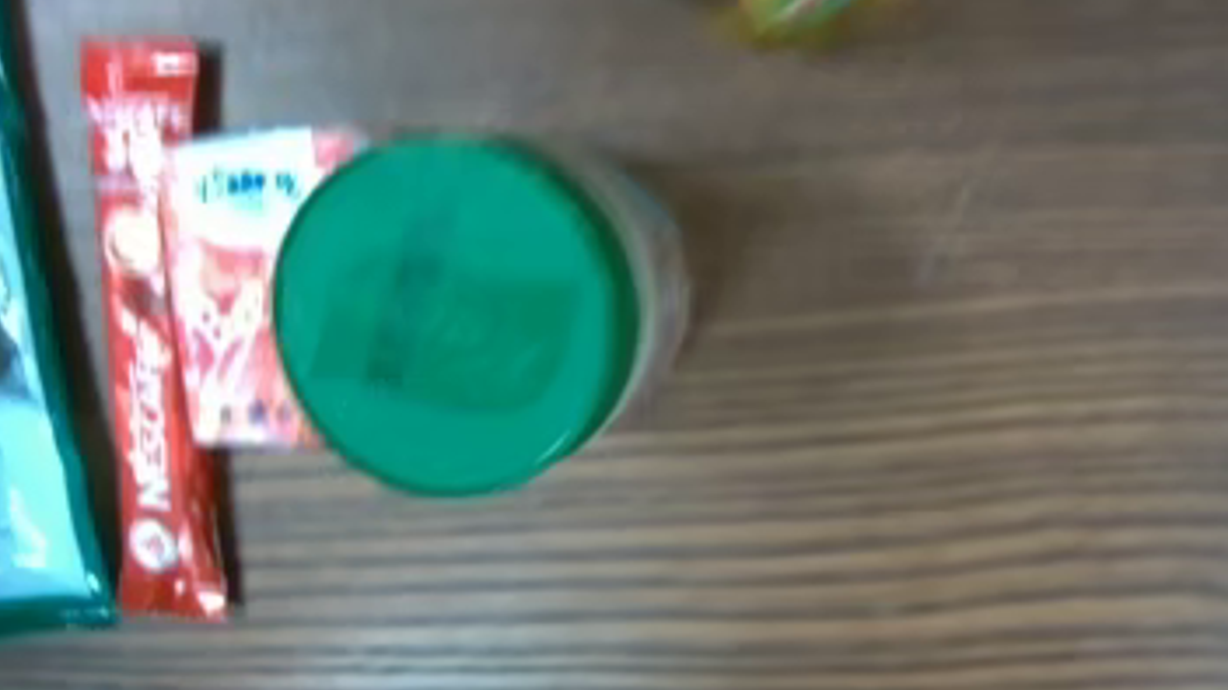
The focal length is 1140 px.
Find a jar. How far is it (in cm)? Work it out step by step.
Pixel: (481, 274)
Endpoints: (481, 138), (481, 492)
Apparent size = 492 - 138 = 354 px
Actual size ≈ 6.2 cm
Distance from the camera = focal length × actual size / apparent size = 1140 × 6.2 / 354 = 20.0 cm
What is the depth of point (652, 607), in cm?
29.6
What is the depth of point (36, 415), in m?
0.32
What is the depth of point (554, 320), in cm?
19.8
